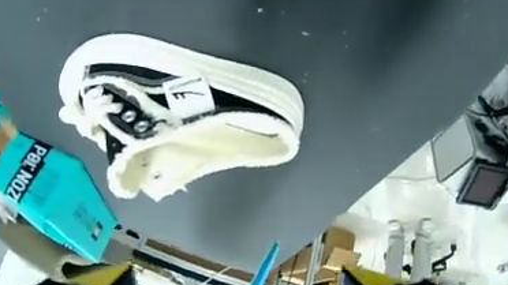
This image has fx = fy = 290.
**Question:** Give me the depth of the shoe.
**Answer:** The shoe sits 8.2 inches from the camera.

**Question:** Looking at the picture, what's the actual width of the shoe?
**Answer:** The shoe is roughly 5.6 inches across.

